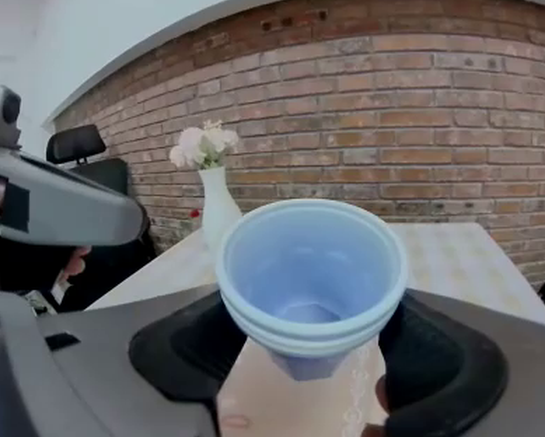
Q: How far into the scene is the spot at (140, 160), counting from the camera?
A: 1.053 m
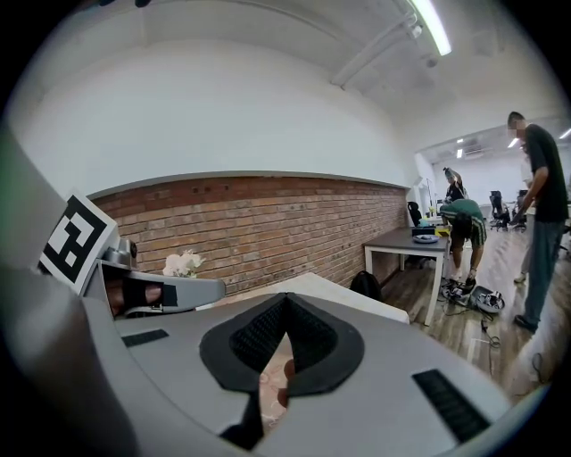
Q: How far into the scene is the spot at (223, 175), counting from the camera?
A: 0.733 m
